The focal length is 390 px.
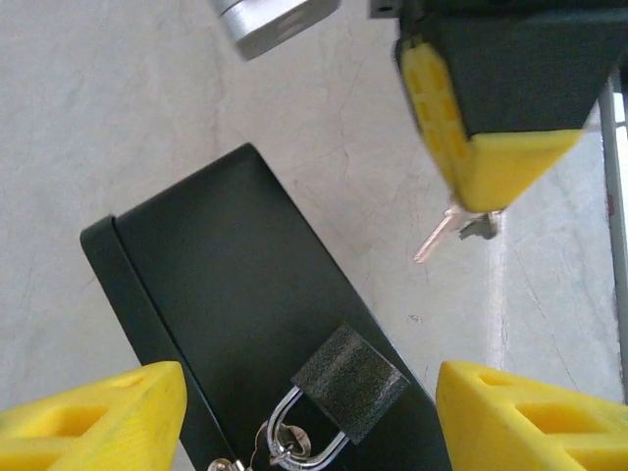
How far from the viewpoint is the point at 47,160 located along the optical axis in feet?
1.211

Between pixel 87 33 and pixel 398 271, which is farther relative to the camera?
pixel 87 33

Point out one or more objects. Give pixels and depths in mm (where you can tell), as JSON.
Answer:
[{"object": "padlock", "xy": [349, 378], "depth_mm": 133}, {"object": "key", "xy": [439, 234]}, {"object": "box", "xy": [226, 294], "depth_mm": 153}]

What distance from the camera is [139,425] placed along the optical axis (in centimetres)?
7.0

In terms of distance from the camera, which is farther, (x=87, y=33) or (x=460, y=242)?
(x=87, y=33)

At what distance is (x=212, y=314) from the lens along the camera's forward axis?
0.151 m

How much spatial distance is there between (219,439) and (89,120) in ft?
1.176

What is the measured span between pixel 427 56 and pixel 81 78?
1.298ft

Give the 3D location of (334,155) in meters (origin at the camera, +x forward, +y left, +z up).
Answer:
(0.361, -0.024, 0.076)

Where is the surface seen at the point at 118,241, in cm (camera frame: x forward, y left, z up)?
(15.9, 7.9, -0.2)

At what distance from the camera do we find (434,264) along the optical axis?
1.085 feet

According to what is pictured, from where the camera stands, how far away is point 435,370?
1.011ft

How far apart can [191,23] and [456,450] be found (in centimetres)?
45.4

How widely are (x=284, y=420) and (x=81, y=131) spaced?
0.362 meters

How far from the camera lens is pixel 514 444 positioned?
0.198 feet

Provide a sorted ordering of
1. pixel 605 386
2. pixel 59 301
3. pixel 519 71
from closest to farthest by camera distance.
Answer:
pixel 519 71 → pixel 605 386 → pixel 59 301

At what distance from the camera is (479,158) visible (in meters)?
0.121

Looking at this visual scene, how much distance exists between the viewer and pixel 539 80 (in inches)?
4.34
